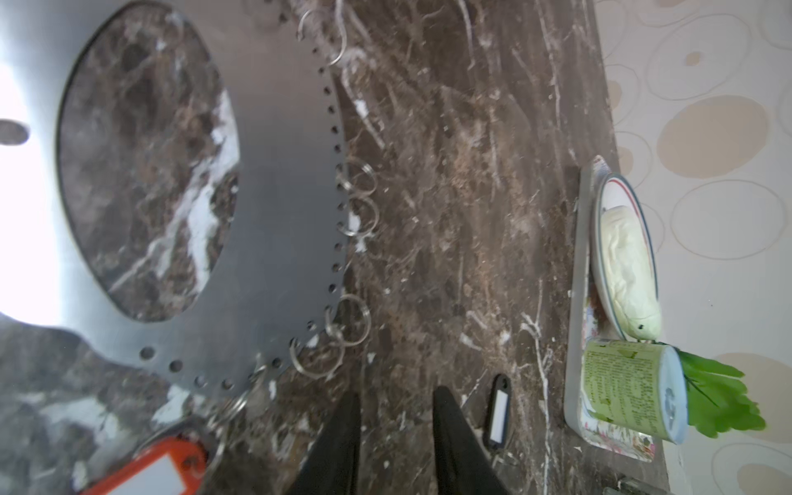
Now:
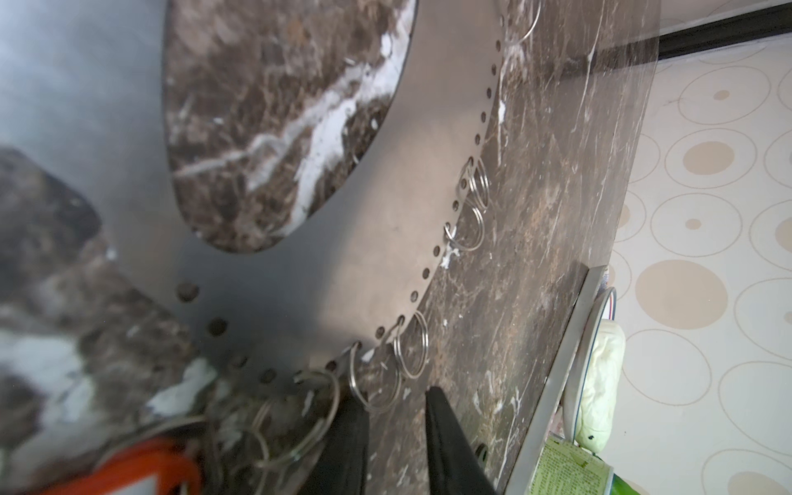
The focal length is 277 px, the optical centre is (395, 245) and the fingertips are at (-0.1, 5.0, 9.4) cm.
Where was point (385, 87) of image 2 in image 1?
[231, 161]
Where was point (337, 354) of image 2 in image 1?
[279, 352]
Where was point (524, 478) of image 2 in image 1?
[575, 391]
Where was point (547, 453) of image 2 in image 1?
[594, 359]
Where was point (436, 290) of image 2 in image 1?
[361, 271]
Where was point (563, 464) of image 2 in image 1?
[613, 363]
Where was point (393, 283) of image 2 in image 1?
[306, 286]
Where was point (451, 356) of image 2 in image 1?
[411, 314]
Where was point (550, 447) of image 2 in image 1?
[596, 352]
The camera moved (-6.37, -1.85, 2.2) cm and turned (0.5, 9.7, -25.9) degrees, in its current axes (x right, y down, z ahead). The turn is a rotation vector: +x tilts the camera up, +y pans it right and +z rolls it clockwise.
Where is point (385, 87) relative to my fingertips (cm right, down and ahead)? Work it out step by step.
In image 1: (231, 161)
Lens distortion: small
Corrected for the turn = (231, 161) rotated by (-0.5, -9.7, 25.9) degrees = (224, 74)
Shift in x = 224 - 385 = -161 px
Pixels from centre = 224 - 395 = -171 px
Depth = (focal length × move right - pixels from centre × move ahead) / shift = (277 × (-6.37) - (-171) × 2.2) / (-161) = (-1764.49 - (-376.2)) / (-161) = -1388.29 / (-161) = 8.6 cm
Right of the camera ≈ -0.3 cm
Down from the camera ≈ -4.6 cm
Offset = (right, down, depth) - fingertips = (-0.3, -4.6, 8.6) - (-0.1, 5.0, 9.4) = (-0.2, -9.6, -0.8) cm
Between the fingers? no
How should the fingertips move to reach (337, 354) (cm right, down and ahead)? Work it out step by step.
In image 1: (279, 352)
Lens distortion: small
Corrected for the turn = (279, 352) rotated by (-0.5, -9.7, 25.9) degrees = (179, 287)
Shift in x = 179 - 337 = -158 px
Pixels from centre = 179 - 395 = -216 px
Depth = (focal length × move right - pixels from centre × move ahead) / shift = (277 × (-6.37) - (-216) × 2.2) / (-158) = (-1764.49 - (-475.2)) / (-158) = -1289.29 / (-158) = 8.2 cm
Right of the camera ≈ -1.7 cm
Down from the camera ≈ 3.0 cm
Offset = (right, down, depth) - fingertips = (-1.7, 3.0, 8.2) - (-0.1, 5.0, 9.4) = (-1.6, -2.0, -1.2) cm
Between the fingers? no
